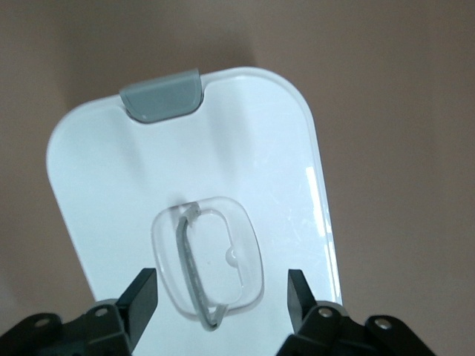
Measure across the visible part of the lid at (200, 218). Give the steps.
True size ≈ 23.8 cm
Endpoints: (72, 242), (325, 196)
Apparent size = √((325 - 72)² + (242 - 196)²) = 257 px
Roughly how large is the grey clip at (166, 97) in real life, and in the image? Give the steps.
True size ≈ 6.1 cm
Endpoints: (126, 107), (201, 89)
Apparent size = √((201 - 126)² + (107 - 89)²) = 77 px
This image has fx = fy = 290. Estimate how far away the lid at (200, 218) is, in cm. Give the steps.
Depth = focal length × true size / apparent size = 290 × 23.8 / 257 = 26.9 cm
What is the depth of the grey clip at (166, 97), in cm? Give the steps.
Depth = focal length × true size / apparent size = 290 × 6.1 / 77 = 23.0 cm
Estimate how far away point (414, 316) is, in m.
0.47
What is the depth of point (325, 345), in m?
0.09
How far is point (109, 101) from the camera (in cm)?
23.4
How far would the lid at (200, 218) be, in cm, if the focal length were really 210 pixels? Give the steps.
Depth = focal length × true size / apparent size = 210 × 23.8 / 257 = 19.4 cm
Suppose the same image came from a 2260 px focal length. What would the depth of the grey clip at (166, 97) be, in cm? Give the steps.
Depth = focal length × true size / apparent size = 2260 × 6.1 / 77 = 179.0 cm
